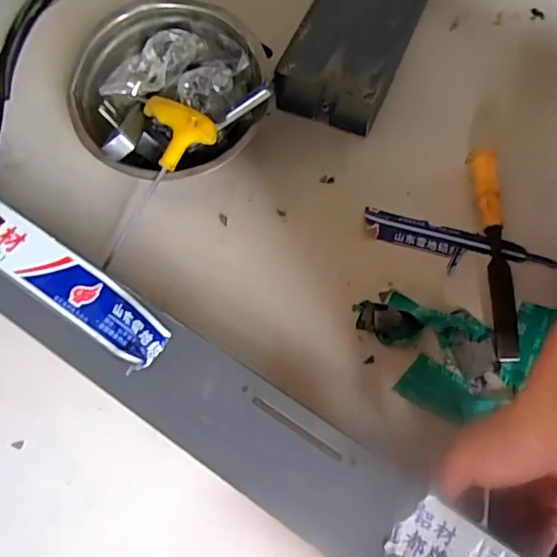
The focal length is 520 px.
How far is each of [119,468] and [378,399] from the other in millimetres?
211

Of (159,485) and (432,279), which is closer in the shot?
(159,485)

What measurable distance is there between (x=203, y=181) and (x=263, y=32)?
0.316 meters

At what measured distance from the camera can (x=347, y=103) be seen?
0.506 m

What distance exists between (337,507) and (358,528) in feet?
0.055

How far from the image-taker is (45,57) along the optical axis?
574mm

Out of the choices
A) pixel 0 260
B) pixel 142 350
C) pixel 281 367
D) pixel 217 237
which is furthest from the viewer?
pixel 217 237

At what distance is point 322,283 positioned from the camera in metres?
0.474

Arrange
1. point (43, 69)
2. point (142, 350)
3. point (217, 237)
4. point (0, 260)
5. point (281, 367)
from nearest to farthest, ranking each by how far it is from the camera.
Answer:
point (142, 350), point (0, 260), point (281, 367), point (217, 237), point (43, 69)

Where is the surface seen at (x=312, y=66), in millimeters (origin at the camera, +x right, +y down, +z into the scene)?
(33, -202, 490)

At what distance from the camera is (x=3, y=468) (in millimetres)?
423

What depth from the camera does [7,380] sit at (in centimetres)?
44.1

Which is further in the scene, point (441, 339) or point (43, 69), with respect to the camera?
point (43, 69)

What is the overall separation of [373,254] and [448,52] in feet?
0.912

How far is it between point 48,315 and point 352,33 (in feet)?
1.217

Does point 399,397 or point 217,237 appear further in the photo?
point 217,237

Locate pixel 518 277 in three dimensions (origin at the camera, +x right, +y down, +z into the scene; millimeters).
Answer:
(218, -1, 466)

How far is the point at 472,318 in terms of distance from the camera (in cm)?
45.4

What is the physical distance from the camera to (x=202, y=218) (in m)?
0.498

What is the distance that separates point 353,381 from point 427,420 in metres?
0.066

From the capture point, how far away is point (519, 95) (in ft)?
1.854

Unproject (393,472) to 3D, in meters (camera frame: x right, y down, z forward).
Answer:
(0.071, 0.121, 0.328)

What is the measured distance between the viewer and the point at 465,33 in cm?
58.3
